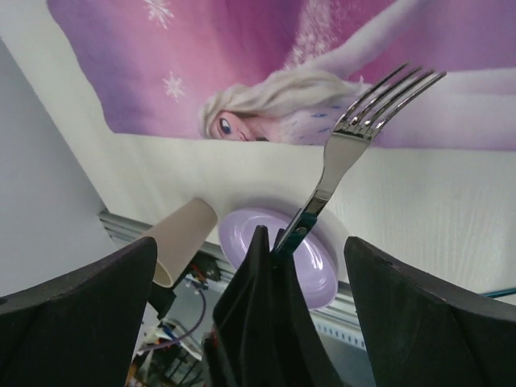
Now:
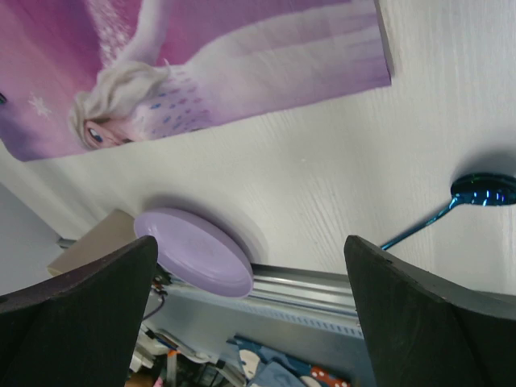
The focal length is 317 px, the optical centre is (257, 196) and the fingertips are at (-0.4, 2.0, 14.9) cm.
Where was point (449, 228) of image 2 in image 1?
out of view
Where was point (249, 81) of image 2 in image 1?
[450, 117]
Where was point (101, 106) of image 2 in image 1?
[256, 103]
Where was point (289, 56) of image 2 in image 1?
out of view
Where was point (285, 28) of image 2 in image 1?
out of view
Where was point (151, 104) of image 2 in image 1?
[316, 112]
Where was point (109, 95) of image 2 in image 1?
[273, 94]
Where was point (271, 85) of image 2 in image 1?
[476, 127]
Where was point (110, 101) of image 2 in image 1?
[270, 100]
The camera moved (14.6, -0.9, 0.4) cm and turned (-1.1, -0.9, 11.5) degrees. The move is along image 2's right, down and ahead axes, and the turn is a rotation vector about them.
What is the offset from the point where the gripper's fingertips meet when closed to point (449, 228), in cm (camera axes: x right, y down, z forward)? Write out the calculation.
Same point in image 1: out of view, so can't triangulate
Depth by eye ≈ 26.5 cm
Right of the camera ≈ 16.2 cm
Down from the camera ≈ 2.7 cm
From the fingertips = (right, down, depth) − fingertips = (16.2, 2.7, 26.5) − (-0.4, 2.0, 14.9) = (16.6, 0.7, 11.6) cm
Between the fingers? no
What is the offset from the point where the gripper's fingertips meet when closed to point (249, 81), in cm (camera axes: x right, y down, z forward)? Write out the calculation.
Same point in image 1: (450, 117)
Lens distortion: small
With the camera's turn undone = (450, 117) rotated by (1.1, 0.9, -11.5) degrees = (437, 72)
Parallax in x = 437 − 249 = 188 px
Pixels from centre = 437 − 257 = 180 px
Depth = (focal length × move right − pixels from centre × move ahead) / parallax = (317 × 14.6 − 180 × 0.4) / 188 = (4628.2 − 72) / 188 = 4556.2 / 188 = 24.2 cm
Right of the camera = (x − centre x) × depth / focal length = (249 − 257) × 24.2 / 317 = -0.6 cm
Down from the camera = (y − centre y) × depth / focal length = (81 − 196) × 24.2 / 317 = -8.8 cm
From the fingertips = (right, down, depth) − fingertips = (-0.6, -8.8, 24.2) − (-0.4, 2.0, 14.9) = (-0.2, -10.8, 9.3) cm
Between the fingers? no
